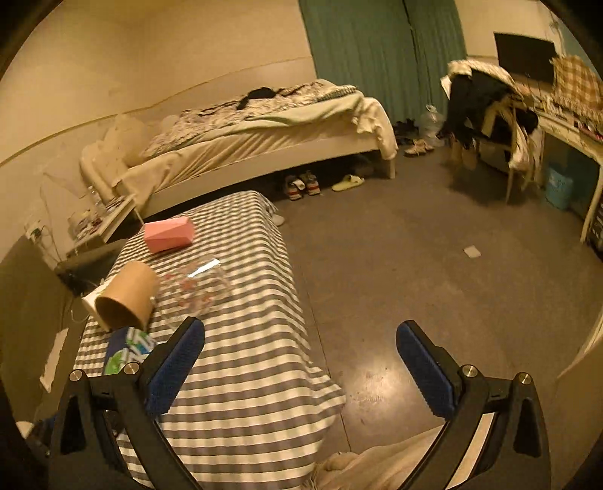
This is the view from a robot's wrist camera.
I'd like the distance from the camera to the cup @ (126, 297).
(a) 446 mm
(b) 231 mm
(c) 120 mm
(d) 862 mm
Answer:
(b) 231 mm
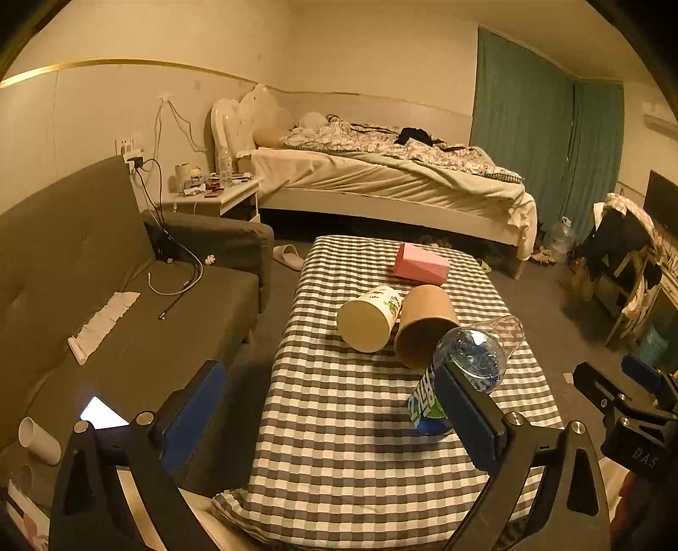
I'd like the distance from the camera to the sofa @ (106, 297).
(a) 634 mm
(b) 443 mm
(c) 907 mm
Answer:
(a) 634 mm
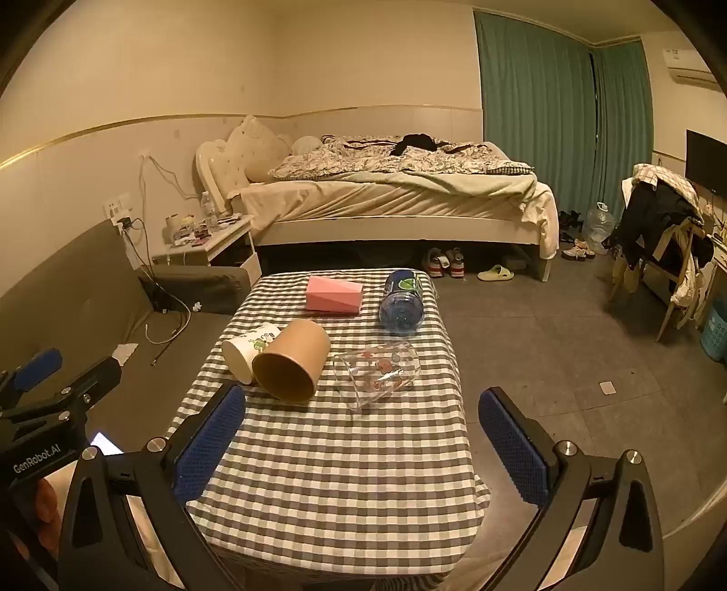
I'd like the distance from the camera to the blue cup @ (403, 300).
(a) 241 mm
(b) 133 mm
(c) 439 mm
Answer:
(c) 439 mm
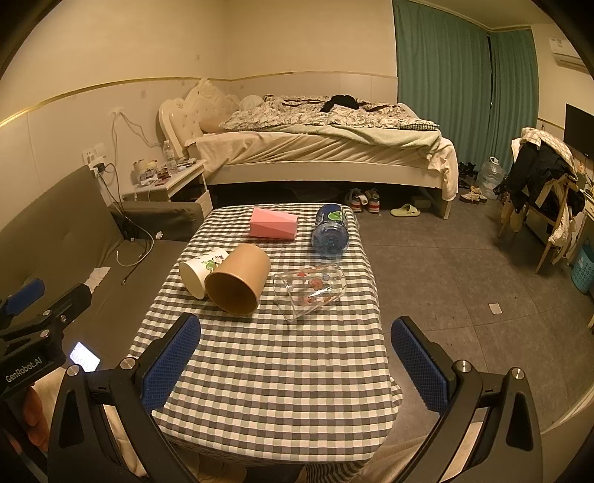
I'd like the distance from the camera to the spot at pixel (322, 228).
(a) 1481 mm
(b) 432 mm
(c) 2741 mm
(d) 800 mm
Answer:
(b) 432 mm
